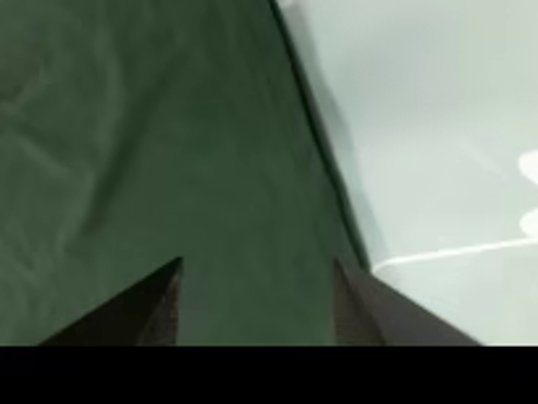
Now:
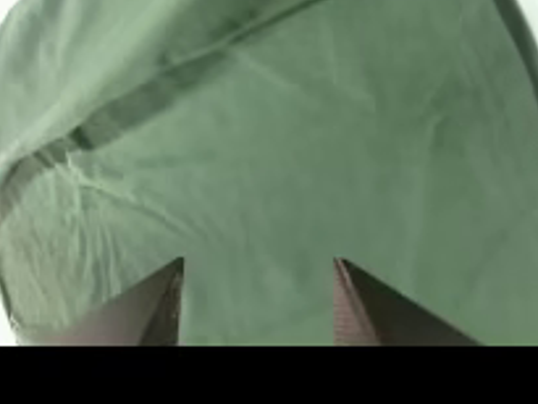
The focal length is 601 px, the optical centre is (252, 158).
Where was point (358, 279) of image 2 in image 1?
on the gripper
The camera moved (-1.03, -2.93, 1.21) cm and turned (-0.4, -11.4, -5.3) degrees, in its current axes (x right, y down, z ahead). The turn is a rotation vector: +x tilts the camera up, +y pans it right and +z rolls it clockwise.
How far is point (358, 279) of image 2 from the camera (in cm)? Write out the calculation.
Match in image 1: it moves with the camera, so can't triangulate
Depth by eye ~ 17.4 cm
